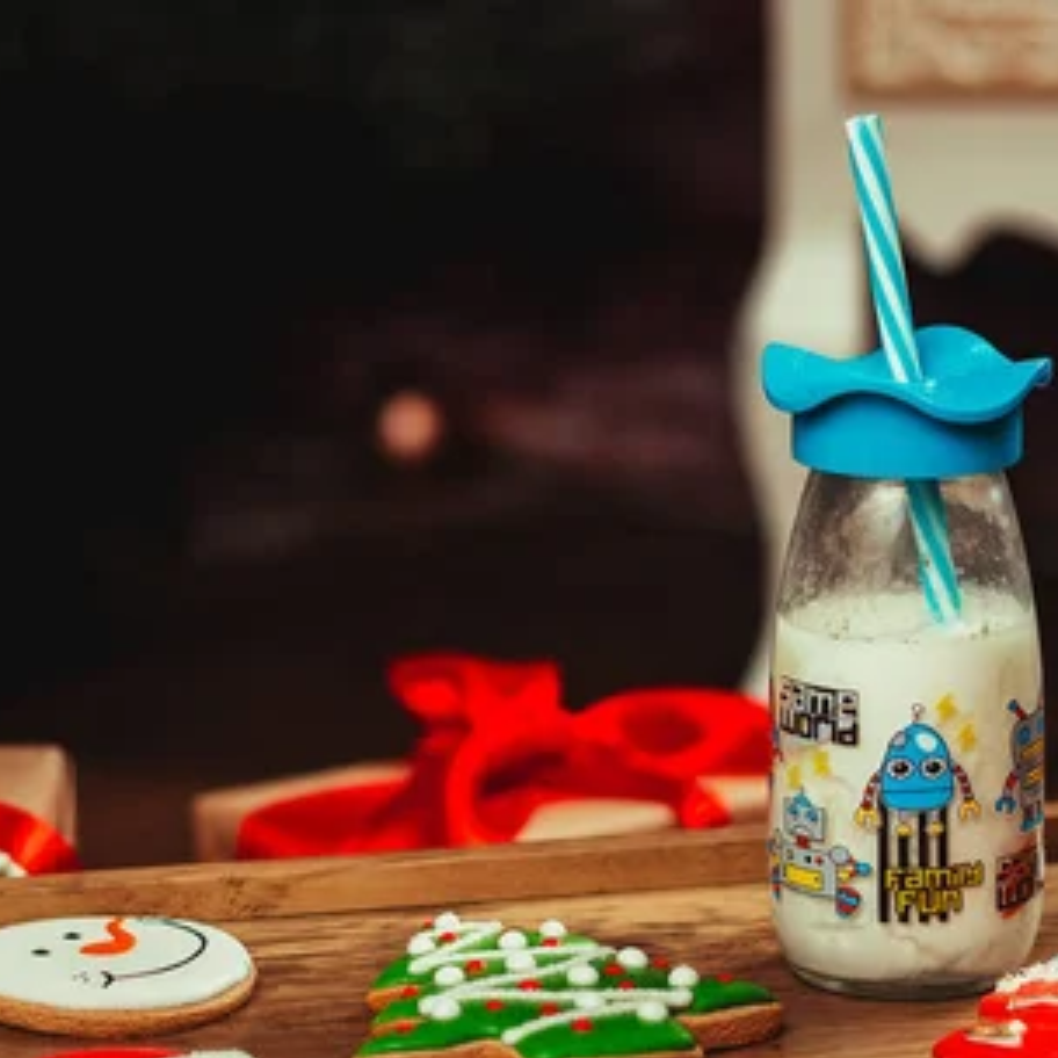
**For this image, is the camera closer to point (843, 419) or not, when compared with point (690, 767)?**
yes

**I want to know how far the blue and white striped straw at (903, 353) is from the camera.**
85.4 centimetres

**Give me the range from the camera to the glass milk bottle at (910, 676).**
85.0 centimetres

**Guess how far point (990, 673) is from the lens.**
85.5 centimetres

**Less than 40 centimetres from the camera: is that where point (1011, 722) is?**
no

